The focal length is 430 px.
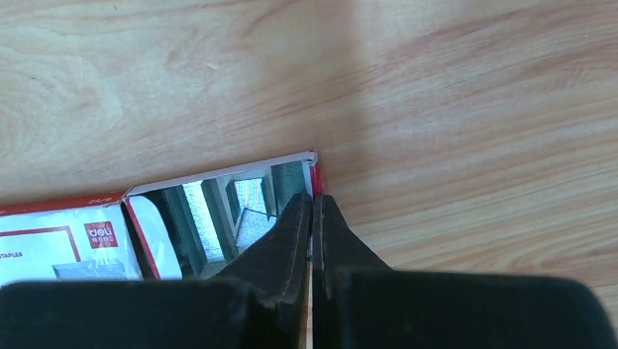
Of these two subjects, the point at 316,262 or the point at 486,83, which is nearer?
the point at 316,262

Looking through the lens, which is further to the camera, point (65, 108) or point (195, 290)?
point (65, 108)

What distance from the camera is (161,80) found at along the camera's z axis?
0.454 feet

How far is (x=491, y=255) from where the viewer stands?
0.527 feet

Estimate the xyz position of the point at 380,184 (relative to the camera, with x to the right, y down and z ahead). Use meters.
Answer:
(0.025, 0.003, 0.151)

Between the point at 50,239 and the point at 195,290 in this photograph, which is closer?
the point at 195,290

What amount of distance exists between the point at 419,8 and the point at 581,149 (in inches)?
2.94

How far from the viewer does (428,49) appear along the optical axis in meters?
0.132

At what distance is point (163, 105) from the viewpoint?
0.142 metres

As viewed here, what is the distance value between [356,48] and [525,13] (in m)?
0.053

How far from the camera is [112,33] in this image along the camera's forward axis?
13.3cm

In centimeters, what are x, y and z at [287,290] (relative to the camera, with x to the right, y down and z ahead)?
(-0.3, 1.9, 7.1)

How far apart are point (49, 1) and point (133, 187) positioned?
0.215ft

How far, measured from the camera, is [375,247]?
161 millimetres

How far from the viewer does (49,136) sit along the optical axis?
147 millimetres

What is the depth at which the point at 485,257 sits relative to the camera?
0.528 ft

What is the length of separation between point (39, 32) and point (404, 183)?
0.131 m

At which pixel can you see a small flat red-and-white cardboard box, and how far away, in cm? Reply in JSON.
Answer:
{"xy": [45, 241], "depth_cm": 14.9}
